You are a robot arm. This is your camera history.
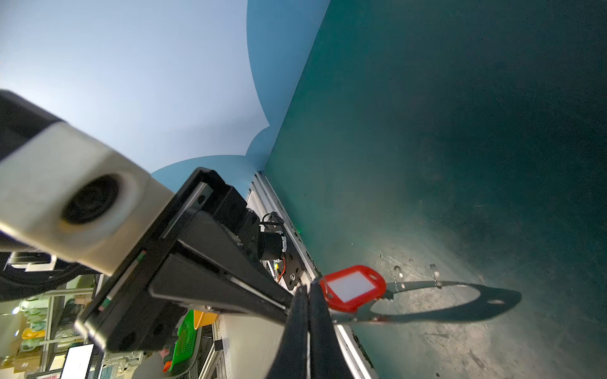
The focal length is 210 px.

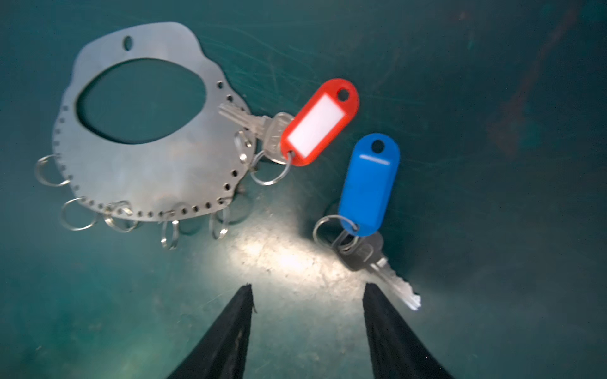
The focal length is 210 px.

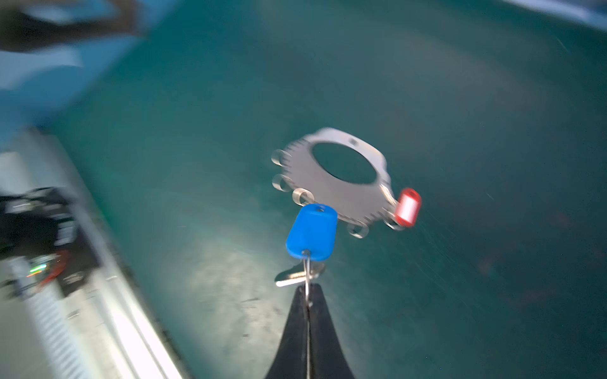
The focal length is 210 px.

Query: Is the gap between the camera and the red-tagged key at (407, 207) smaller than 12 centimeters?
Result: nope
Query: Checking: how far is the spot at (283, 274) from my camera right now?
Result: ~28.8 centimeters
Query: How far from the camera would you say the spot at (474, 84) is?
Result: ~32.3 centimeters
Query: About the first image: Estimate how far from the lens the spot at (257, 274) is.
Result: ~10.6 centimeters
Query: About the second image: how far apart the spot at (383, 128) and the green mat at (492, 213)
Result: ~6.1 centimeters
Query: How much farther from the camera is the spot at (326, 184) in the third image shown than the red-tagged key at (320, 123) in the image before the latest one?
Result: 21.3 centimeters
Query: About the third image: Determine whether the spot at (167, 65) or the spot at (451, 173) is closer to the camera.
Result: the spot at (451, 173)
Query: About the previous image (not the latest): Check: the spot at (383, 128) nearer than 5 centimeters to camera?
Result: nope
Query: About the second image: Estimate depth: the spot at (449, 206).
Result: ~10.1 centimeters
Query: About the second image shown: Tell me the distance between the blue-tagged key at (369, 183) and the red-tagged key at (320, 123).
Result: ~3.6 centimeters
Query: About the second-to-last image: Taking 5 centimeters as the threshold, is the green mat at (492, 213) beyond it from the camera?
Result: yep
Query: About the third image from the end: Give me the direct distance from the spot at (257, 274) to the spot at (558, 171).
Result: ~28.3 centimeters
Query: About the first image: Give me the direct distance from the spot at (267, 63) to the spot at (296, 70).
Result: ~9.2 centimeters
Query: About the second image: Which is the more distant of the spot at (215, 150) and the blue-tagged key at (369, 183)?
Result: the spot at (215, 150)
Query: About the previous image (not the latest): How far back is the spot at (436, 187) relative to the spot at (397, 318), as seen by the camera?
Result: ~2.9 centimeters
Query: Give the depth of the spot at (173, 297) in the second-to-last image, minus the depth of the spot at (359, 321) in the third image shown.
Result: -10.0 centimeters
